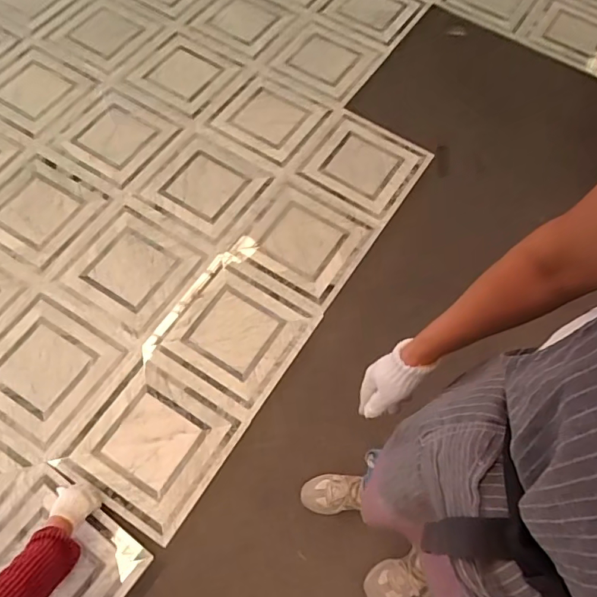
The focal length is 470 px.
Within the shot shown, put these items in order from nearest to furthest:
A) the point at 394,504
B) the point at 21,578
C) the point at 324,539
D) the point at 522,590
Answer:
the point at 522,590 < the point at 394,504 < the point at 21,578 < the point at 324,539

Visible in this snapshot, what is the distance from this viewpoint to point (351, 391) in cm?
138.6

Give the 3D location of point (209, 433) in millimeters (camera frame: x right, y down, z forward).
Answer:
(-248, 378, 1280)

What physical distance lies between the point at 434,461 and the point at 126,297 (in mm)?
1223

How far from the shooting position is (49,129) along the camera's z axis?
5.551 feet

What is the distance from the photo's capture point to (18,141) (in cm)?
169.4

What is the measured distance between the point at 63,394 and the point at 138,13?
1489 mm

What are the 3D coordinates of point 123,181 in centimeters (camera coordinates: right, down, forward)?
(-59.0, -38.7, 161.8)

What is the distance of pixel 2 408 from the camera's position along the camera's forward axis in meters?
1.282

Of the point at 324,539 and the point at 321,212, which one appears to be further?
the point at 321,212

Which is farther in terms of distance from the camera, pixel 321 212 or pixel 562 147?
pixel 562 147

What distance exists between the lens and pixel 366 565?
1.154 metres

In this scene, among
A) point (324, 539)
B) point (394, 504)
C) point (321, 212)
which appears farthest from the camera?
point (321, 212)

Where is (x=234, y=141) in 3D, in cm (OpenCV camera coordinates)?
(-22.2, -53.1, 167.9)

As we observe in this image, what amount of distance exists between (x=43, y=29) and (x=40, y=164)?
68.2 cm

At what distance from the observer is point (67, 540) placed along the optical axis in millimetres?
977

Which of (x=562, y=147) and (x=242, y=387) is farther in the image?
(x=562, y=147)

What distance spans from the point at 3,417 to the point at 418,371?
1.219 metres

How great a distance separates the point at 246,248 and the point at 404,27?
1.101m

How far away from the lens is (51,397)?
4.274ft

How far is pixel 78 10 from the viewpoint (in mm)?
1996

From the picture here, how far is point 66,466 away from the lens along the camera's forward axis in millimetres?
1208

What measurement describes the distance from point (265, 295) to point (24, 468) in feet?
2.705
